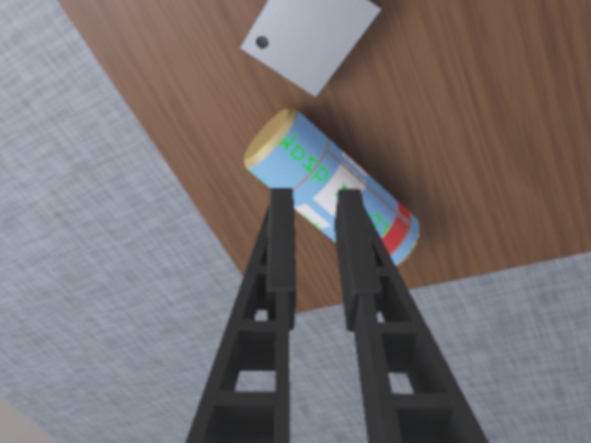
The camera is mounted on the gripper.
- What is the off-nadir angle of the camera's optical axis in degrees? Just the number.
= 39
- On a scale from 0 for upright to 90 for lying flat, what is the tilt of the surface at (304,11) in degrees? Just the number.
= 90
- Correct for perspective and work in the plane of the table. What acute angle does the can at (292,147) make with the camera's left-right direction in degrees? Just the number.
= 43
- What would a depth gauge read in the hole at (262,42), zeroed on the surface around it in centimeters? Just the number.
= 1.0
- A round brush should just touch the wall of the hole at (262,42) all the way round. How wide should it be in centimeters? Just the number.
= 0.9
